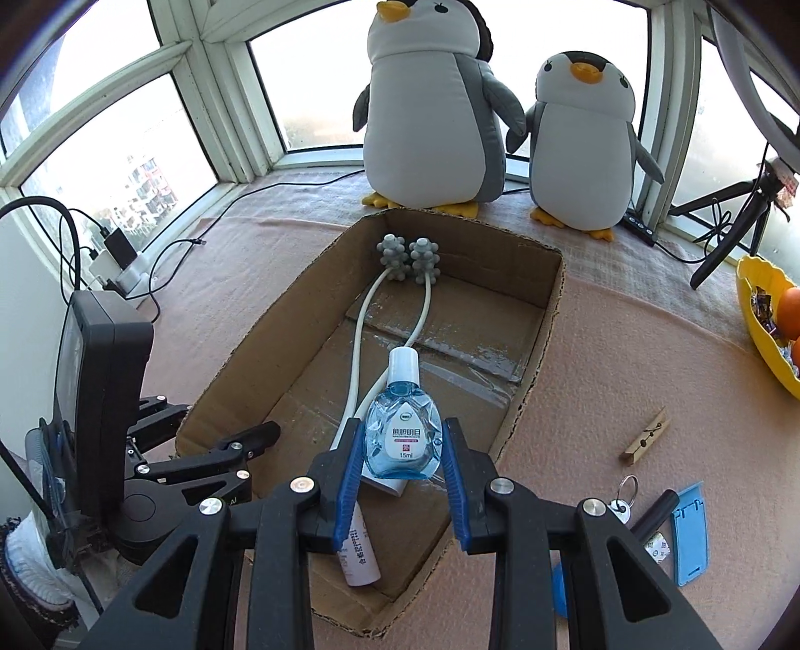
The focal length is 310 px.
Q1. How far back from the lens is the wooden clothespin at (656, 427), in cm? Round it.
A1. 16 cm

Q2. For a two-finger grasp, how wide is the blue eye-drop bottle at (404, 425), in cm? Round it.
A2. 3 cm

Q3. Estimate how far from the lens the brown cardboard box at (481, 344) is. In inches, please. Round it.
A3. 9 in

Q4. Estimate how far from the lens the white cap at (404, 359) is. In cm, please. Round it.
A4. 13 cm

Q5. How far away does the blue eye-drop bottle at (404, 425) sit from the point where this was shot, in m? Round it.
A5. 0.11 m

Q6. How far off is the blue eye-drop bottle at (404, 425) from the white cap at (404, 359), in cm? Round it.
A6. 3 cm

